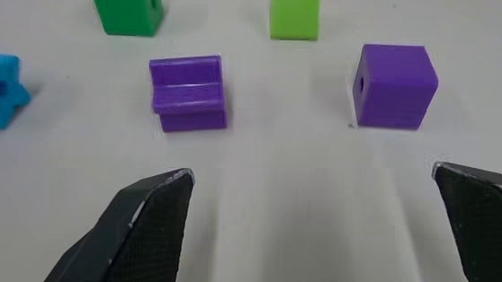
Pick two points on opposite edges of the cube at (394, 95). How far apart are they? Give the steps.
True size ~ 3.9 cm
Edge pixels: (392, 129), (398, 45)
Apparent size = sqrt((398 - 392)**2 + (129 - 45)**2) = 84 px
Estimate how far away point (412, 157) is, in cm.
15.6
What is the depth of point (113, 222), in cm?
6.7
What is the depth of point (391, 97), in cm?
15.0
